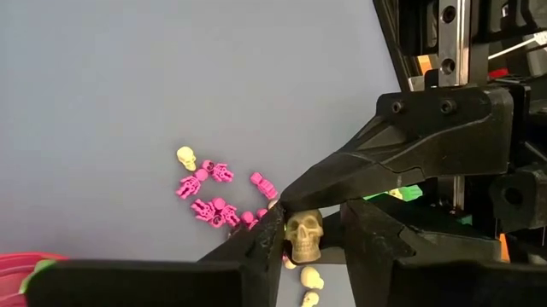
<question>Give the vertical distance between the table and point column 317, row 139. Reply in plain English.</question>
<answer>Relative to the table, the height of point column 317, row 139 is 0.0 centimeters.</answer>
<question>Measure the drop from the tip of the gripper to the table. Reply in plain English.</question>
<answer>The tool tip's height over the table is 18.7 centimeters.</answer>
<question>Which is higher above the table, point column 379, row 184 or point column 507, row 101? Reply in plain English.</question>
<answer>Of point column 379, row 184 and point column 507, row 101, point column 507, row 101 is higher.</answer>
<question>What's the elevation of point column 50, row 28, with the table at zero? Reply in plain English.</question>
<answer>Point column 50, row 28 is 0.0 centimeters above the table.</answer>
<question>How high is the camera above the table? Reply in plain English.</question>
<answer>The lens's height over the table is 27.2 centimeters.</answer>
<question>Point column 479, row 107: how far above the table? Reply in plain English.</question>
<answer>Point column 479, row 107 is 23.9 centimeters above the table.</answer>
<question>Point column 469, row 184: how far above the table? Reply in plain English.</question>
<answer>Relative to the table, the height of point column 469, row 184 is 22.1 centimeters.</answer>
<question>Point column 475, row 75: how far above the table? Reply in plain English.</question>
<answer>Point column 475, row 75 is 23.2 centimeters above the table.</answer>
